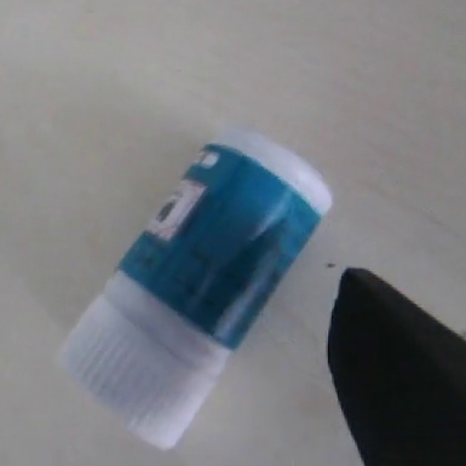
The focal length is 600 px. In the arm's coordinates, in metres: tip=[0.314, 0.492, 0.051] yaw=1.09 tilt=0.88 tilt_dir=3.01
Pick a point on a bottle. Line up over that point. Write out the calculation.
Bottle: at (201, 277)
Spot straight below the gripper: (180, 323)
Offset right in the image ≈ 0.005 m
Offset up in the image ≈ 0.009 m
Image right, in the arm's axes = (cos(yaw), sin(yaw)) = (cos(1.09), sin(1.09)) = (0.462, 0.887)
Image up, in the arm's axes = (-sin(yaw), cos(yaw)) = (-0.887, 0.462)
Move = offset right · image right + offset up · image up = 0.005 · (0.462, 0.887) + 0.009 · (-0.887, 0.462) = (-0.006, 0.009) m
Target = tip + move = (0.314, 0.492) + (-0.006, 0.009) = (0.308, 0.501) m
Length of the move = √((-0.006)² + 0.009²) = 0.011 m
Already lined up (within 0.02 m)? 0.011 < 0.02, so yes
